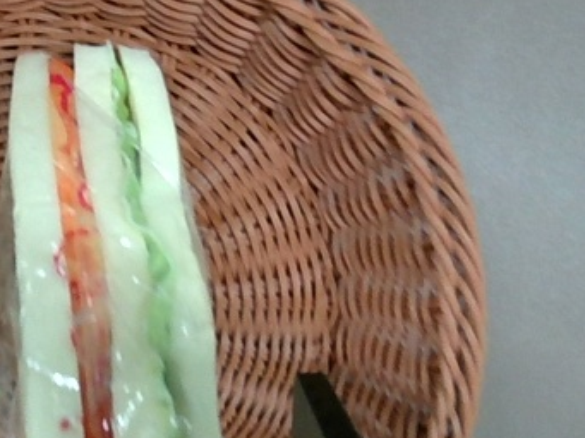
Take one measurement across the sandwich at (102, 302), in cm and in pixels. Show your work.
True span ≈ 4.9 cm
Edges: (17, 312), (207, 291)
Apparent span = sqrt((207 - 17)^2 + (312 - 291)^2) = 191 px
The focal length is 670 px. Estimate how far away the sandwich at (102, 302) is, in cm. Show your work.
Depth = focal length * true span / apparent span = 670 * 4.9 / 191 = 17.2 cm
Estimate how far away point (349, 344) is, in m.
0.246
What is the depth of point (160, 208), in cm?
18.3
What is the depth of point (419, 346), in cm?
21.9
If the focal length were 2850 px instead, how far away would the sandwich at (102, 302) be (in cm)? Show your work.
Depth = focal length * true span / apparent span = 2850 * 4.9 / 191 = 73.1 cm
